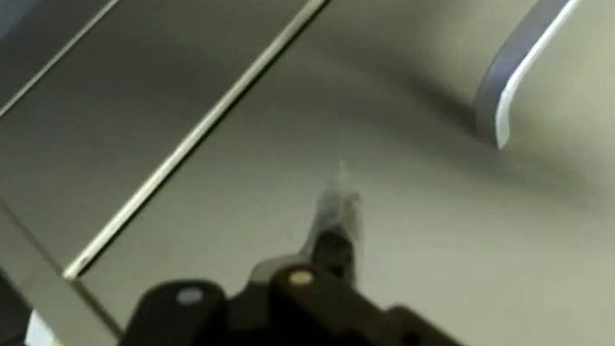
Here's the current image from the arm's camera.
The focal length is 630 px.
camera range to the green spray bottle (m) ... Not in this picture.
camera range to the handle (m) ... 0.184
